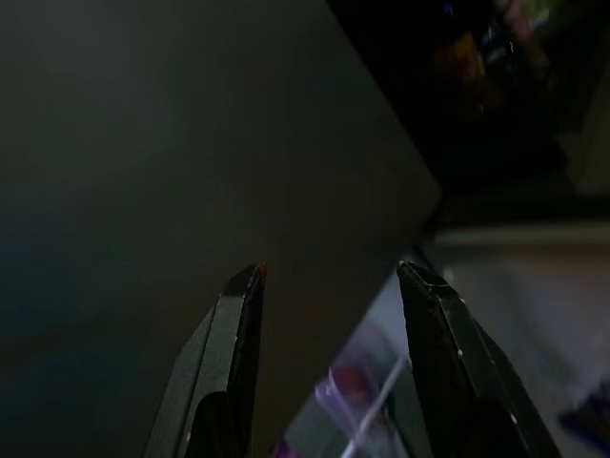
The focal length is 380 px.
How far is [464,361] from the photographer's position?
71 millimetres

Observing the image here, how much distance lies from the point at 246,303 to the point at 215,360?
1.6cm

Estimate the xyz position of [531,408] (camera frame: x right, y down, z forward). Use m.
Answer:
(0.040, 0.031, 0.065)

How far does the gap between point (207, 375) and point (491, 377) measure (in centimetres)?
5.2

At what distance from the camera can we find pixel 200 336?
0.255 feet

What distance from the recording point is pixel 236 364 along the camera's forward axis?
7.3cm

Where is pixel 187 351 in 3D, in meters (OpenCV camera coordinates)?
(-0.023, 0.024, 0.075)

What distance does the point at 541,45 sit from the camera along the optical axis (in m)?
0.921

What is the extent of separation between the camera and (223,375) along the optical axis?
70mm

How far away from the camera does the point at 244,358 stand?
0.256 ft

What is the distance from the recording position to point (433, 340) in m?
0.082

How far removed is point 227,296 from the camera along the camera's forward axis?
0.286 feet

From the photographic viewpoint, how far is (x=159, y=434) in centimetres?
6.3

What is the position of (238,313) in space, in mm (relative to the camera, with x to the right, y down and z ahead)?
(-14, 18, 83)

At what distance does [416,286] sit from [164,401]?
0.062 meters
